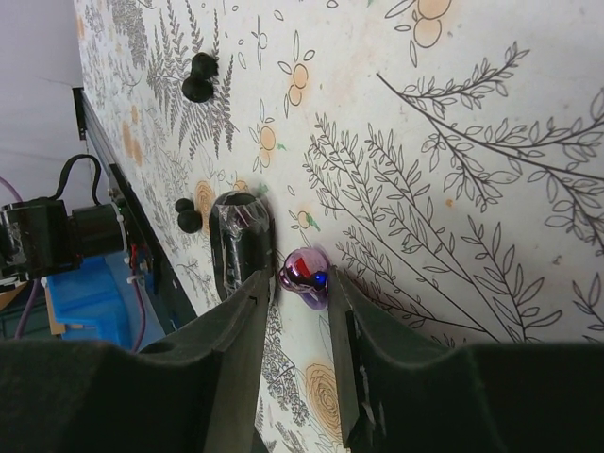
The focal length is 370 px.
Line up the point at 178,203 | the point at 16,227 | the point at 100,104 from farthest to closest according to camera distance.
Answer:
the point at 100,104, the point at 16,227, the point at 178,203

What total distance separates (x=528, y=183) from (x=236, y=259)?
0.126 meters

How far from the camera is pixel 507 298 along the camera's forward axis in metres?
0.096

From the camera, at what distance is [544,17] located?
7.7 centimetres

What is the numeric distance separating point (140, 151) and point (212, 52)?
20.6cm

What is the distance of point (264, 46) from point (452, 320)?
133mm

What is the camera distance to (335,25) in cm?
12.5

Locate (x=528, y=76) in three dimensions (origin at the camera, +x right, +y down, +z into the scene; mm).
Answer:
(50, -34, 82)

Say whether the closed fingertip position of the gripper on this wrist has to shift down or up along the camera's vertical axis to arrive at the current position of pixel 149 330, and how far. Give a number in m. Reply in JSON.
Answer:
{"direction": "down", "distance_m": 0.125}

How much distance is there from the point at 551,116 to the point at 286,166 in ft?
0.347

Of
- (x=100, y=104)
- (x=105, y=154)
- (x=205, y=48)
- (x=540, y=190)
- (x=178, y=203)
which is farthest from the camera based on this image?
(x=105, y=154)

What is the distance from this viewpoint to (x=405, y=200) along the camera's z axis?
4.58 inches

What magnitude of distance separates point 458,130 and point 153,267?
38.1cm

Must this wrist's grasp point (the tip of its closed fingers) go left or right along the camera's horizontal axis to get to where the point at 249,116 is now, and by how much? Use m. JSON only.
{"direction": "left", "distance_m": 0.025}

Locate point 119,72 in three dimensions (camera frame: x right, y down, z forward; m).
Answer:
(-0.188, -0.163, 0.378)

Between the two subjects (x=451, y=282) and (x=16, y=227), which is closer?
(x=451, y=282)

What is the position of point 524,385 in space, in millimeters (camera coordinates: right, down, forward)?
(19, 13, 31)

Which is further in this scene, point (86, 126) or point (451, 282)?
point (86, 126)

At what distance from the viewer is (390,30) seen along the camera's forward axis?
0.355 ft

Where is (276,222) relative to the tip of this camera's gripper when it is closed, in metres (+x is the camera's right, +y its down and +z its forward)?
(-0.012, -0.023, 0.034)

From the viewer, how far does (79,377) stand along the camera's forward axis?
0.032m

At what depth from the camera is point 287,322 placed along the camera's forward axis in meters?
0.194

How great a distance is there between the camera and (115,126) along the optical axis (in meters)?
0.444

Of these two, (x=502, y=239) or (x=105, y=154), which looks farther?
(x=105, y=154)

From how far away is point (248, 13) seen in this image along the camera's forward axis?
0.166 metres

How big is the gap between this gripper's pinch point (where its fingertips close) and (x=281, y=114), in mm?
71
